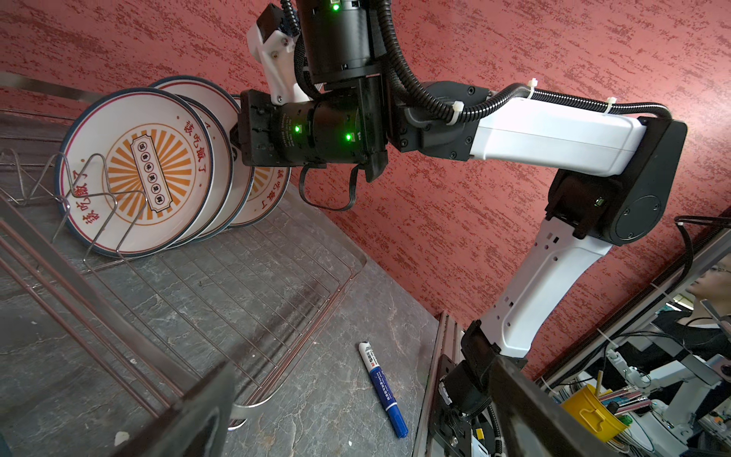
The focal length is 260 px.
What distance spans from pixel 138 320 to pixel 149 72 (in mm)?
464

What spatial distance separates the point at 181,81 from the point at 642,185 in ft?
1.71

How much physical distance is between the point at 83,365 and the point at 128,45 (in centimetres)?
49.3

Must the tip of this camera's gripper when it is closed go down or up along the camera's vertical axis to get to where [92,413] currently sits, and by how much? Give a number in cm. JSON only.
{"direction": "down", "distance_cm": 8.4}

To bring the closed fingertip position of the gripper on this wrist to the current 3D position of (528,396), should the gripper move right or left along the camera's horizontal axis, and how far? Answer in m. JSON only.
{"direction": "right", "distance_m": 0.049}

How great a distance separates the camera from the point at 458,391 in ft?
1.35

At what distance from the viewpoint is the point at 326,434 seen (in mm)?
292

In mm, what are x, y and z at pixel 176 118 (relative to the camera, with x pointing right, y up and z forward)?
(-216, 118, 298)

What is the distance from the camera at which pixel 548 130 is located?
236 millimetres

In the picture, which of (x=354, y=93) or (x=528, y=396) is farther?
(x=354, y=93)

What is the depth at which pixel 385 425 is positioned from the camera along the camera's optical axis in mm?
347

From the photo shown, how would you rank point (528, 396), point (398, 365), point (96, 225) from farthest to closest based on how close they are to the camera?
point (398, 365)
point (96, 225)
point (528, 396)

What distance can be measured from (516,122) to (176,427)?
28.3 centimetres

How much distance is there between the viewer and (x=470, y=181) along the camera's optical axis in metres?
0.71

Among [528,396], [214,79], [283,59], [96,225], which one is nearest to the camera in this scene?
[528,396]

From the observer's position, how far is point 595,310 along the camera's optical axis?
646mm

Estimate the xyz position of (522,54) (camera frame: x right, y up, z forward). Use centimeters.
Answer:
(39.6, 40.0, 63.6)

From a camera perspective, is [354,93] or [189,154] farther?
[189,154]

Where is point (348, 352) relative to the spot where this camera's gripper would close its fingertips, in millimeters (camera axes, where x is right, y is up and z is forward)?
(-21, -135, 315)

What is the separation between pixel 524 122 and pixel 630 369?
2.461ft

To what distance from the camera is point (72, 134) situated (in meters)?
0.29

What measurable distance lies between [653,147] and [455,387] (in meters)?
0.38

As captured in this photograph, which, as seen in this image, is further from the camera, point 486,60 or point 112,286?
point 486,60

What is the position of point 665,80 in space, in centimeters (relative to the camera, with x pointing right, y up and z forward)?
(64.6, 29.1, 54.7)

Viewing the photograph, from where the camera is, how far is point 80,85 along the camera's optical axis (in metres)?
0.43

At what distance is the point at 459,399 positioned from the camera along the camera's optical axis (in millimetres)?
411

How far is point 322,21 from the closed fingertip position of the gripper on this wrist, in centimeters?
20.7
